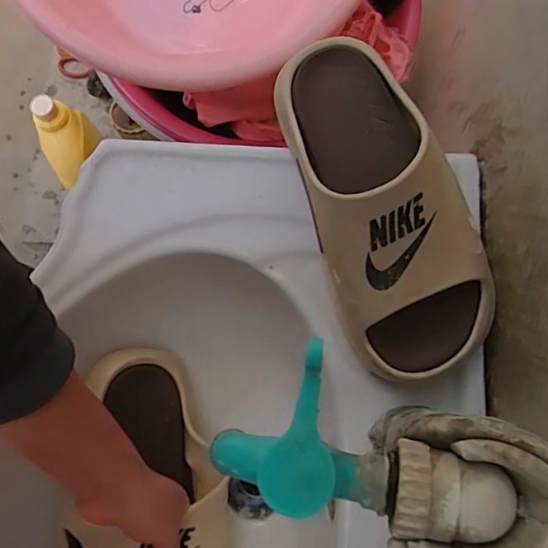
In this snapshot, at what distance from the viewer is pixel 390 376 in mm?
370

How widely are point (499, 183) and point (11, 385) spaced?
1.182 feet

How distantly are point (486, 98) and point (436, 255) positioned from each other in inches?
6.99

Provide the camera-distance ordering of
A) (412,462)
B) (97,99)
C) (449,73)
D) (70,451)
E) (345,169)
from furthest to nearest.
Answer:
1. (97,99)
2. (449,73)
3. (345,169)
4. (70,451)
5. (412,462)

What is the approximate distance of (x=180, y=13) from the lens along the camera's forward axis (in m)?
0.554

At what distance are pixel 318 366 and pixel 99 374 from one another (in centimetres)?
32.1

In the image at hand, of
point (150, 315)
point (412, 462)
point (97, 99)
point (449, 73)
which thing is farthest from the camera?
point (97, 99)

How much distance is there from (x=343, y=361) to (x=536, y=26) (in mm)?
279

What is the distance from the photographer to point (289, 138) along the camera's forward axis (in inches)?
15.87

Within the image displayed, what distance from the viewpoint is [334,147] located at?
1.372 feet

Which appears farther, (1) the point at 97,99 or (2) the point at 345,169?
(1) the point at 97,99

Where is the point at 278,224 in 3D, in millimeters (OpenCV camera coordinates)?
(4, -42, 424)

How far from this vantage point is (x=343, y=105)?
41.1 centimetres

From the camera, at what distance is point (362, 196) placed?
32.3 cm

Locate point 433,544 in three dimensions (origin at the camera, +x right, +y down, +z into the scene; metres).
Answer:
(0.065, 0.111, 0.207)

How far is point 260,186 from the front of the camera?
16.96 inches

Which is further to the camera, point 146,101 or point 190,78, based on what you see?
point 146,101

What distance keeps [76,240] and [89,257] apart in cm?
2.1

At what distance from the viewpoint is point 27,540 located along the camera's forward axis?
400 mm

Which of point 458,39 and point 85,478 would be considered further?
point 458,39

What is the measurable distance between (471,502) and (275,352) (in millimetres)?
280

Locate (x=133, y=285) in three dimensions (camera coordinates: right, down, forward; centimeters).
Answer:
(-12.5, 1.1, 44.7)

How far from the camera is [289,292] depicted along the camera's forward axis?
0.423 meters
